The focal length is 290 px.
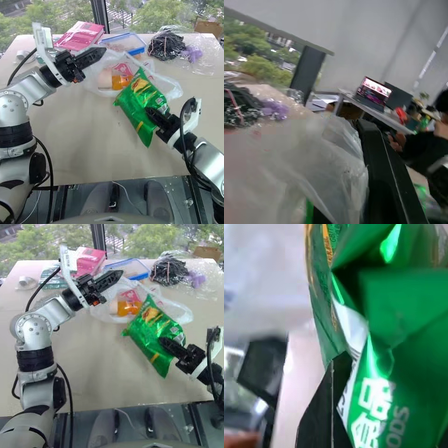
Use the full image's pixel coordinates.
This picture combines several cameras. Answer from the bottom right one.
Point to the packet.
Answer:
[391,338]

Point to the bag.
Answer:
[244, 264]

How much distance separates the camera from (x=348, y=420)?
0.204ft

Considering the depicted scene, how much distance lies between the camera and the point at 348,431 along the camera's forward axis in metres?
0.062

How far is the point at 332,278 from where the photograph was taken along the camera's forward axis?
65 mm

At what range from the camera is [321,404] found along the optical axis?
7.1 cm

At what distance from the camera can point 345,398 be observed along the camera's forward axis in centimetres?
6.4

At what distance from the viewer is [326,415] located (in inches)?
2.64

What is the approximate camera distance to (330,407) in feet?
0.225

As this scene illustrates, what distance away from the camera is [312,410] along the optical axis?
0.071 metres

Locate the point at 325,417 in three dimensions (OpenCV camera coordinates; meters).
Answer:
(-0.002, 0.019, 0.067)

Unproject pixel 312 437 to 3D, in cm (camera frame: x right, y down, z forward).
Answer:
(-0.5, 2.2, 6.3)
